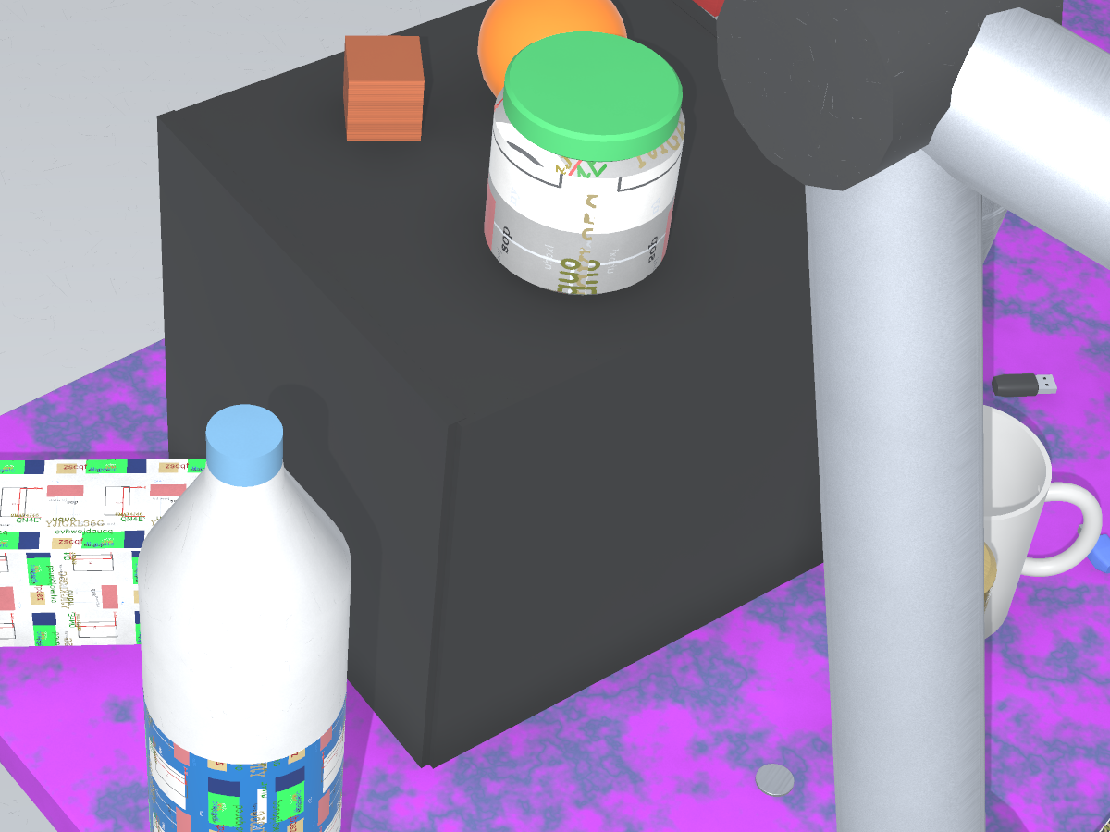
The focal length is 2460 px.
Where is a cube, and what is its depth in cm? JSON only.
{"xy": [383, 88], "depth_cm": 118.2}
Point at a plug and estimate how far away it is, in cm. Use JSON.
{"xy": [1023, 385], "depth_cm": 146.6}
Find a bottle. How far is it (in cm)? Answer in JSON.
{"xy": [244, 643], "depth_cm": 98.7}
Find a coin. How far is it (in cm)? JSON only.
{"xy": [774, 780], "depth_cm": 125.1}
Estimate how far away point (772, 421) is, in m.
1.23
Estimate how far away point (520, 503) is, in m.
1.14
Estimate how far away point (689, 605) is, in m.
1.30
